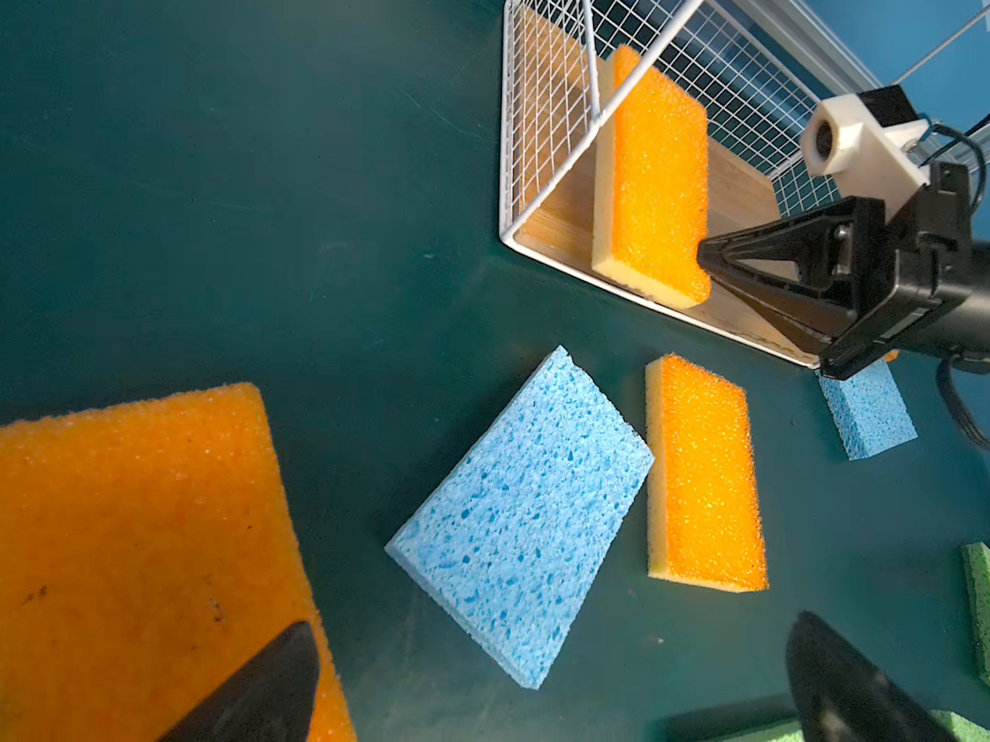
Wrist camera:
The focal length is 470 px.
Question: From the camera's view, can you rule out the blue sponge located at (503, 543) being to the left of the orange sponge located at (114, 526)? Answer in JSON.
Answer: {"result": "yes"}

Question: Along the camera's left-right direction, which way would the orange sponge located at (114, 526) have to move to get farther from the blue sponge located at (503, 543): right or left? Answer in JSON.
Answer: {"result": "left"}

